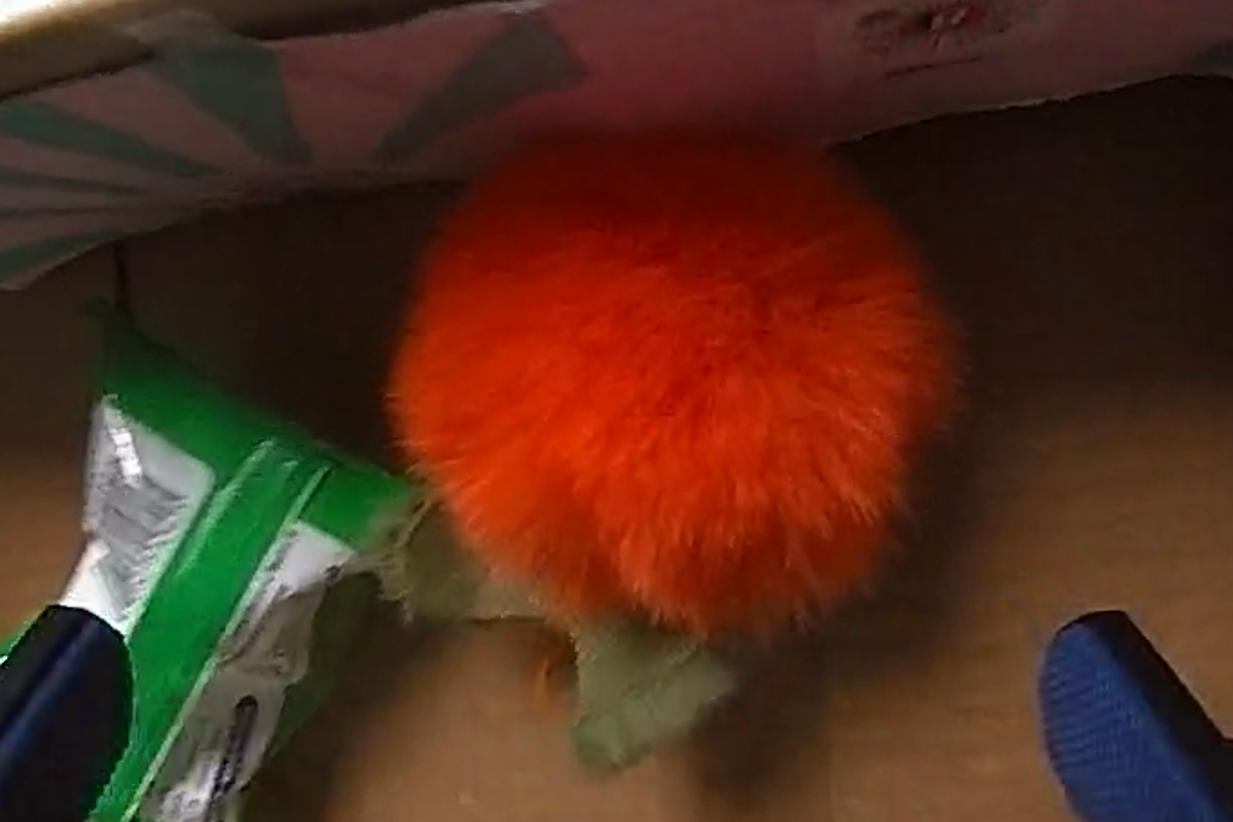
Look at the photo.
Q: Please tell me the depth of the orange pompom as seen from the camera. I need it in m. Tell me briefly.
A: Around 0.126 meters.
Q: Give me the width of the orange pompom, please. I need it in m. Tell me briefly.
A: Around 0.068 meters, I'd say.
